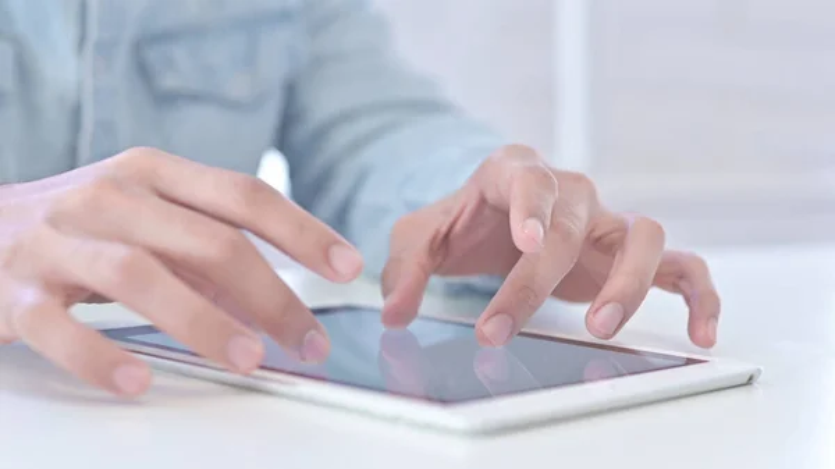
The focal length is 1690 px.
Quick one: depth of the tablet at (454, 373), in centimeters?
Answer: roughly 67.5 cm
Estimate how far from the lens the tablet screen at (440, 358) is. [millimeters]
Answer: roughly 718 mm
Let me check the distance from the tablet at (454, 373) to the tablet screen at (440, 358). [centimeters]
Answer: roughly 4.4 cm
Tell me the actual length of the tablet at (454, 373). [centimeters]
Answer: roughly 25.8 cm
